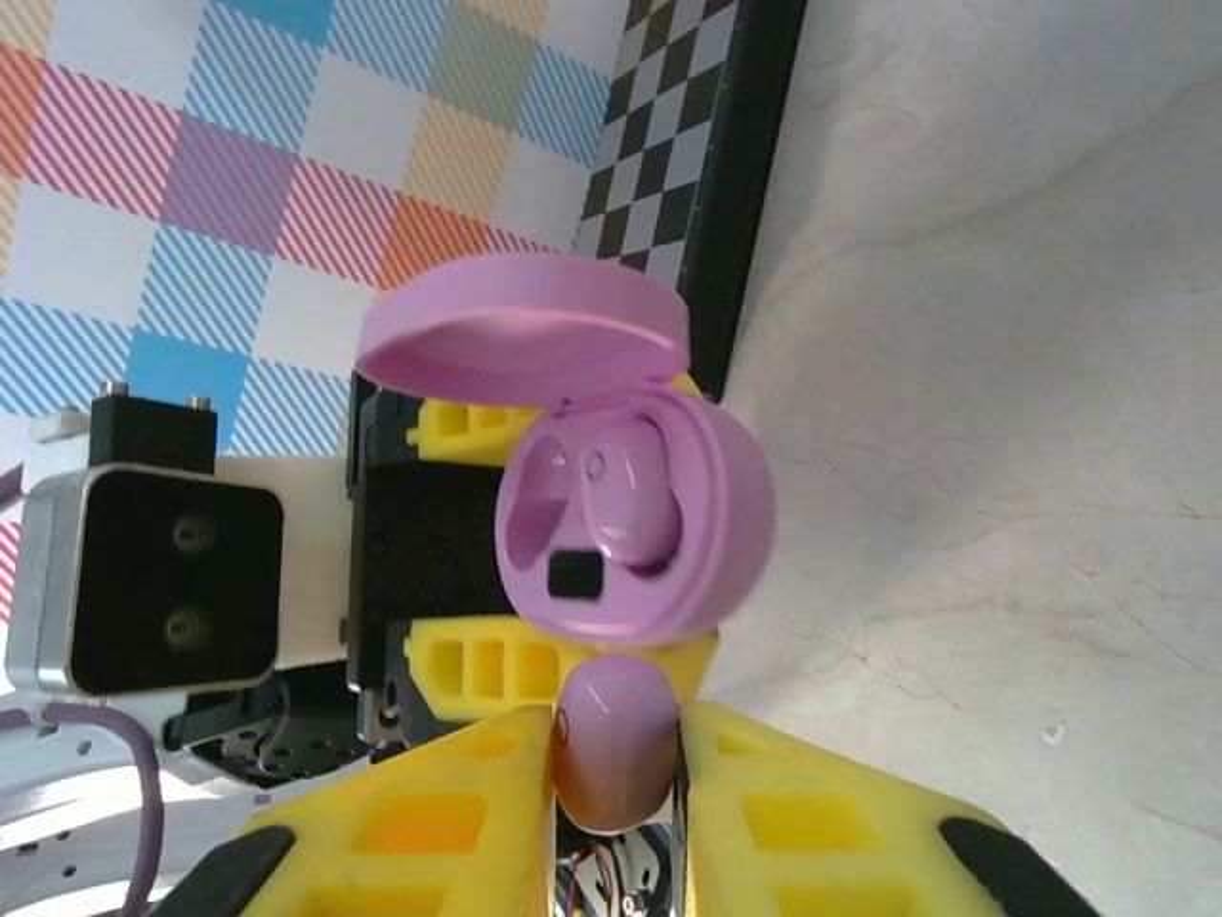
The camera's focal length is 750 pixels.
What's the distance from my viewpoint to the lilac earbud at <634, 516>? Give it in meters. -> 0.104m
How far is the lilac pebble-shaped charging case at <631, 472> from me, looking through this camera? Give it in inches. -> 4.1in
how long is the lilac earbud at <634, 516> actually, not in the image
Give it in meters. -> 0.021m
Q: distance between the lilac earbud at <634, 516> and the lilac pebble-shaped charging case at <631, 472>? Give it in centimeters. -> 0.6cm
